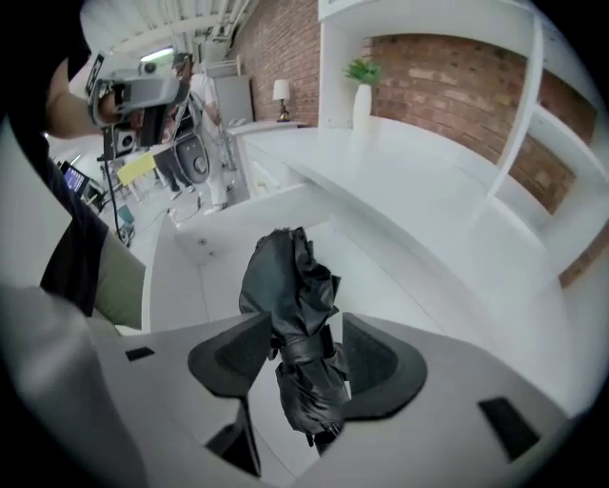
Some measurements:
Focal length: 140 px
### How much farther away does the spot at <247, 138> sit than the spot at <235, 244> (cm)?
That's about 19.5 centimeters.

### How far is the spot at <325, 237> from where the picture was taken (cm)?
Around 28.1 centimeters.

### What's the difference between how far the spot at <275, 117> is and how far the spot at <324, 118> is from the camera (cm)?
The spot at <275, 117> is farther by 85.4 centimeters.

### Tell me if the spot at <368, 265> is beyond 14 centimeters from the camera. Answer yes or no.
yes

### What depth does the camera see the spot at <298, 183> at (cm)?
That's 27.2 centimeters.

